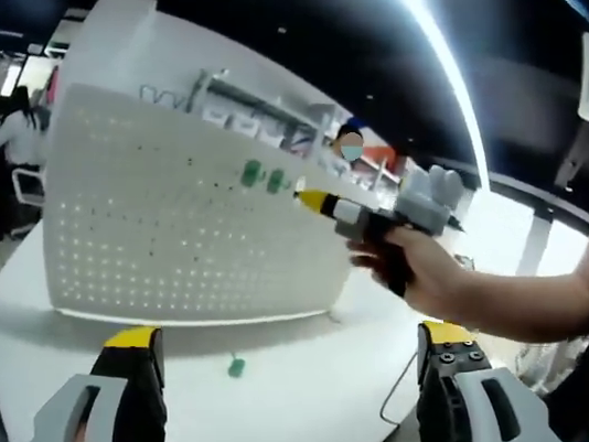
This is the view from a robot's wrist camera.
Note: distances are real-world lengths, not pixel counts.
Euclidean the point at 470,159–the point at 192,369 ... 5.116 metres
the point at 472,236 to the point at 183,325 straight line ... 5.677 metres
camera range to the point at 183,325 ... 0.392 metres
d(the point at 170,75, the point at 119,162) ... 2.648 metres
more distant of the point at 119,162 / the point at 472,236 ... the point at 472,236
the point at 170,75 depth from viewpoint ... 2.022 metres
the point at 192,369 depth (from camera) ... 0.301 metres
